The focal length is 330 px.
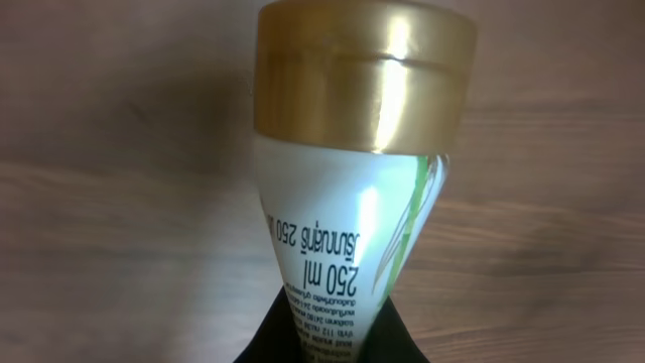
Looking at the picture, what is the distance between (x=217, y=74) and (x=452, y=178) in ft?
0.762

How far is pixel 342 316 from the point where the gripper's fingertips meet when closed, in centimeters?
3.0

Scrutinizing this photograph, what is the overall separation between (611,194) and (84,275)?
0.543 metres

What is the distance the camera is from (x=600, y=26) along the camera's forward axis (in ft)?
0.966

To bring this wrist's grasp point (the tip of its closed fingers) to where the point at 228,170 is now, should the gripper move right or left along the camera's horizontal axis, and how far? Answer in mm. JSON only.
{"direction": "left", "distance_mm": 80}

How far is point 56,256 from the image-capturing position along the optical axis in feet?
0.905

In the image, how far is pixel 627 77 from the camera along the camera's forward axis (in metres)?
0.317

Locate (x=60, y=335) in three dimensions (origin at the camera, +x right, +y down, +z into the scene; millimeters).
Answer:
(-244, 142, 301)

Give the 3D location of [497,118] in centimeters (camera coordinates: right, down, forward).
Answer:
(16.3, -6.0, 30.6)

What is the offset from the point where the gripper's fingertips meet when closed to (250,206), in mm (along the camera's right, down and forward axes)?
(-65, -13, 197)

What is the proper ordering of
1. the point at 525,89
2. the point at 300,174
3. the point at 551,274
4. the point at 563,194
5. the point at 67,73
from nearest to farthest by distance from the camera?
the point at 300,174 → the point at 67,73 → the point at 525,89 → the point at 563,194 → the point at 551,274

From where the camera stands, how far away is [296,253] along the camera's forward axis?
0.068m

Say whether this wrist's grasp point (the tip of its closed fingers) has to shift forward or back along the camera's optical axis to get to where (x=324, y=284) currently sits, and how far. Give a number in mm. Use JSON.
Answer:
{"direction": "back", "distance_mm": 29}

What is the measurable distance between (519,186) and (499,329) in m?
0.192

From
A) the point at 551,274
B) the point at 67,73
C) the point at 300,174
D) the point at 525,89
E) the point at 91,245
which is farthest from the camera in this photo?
the point at 551,274

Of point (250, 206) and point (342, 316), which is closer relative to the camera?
point (342, 316)

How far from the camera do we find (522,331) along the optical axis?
0.413 metres

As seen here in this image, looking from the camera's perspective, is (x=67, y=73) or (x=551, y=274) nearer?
(x=67, y=73)

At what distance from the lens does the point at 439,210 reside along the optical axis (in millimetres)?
329

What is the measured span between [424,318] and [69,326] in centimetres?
36.0

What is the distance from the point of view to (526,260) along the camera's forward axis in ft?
1.226

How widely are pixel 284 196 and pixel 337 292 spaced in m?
0.022

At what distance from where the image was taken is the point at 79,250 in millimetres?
278

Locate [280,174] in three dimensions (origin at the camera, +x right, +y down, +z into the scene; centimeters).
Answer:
(-0.9, -0.2, 6.8)

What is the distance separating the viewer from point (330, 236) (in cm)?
6.5

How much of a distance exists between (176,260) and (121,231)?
5.2 centimetres

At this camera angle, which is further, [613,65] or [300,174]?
[613,65]
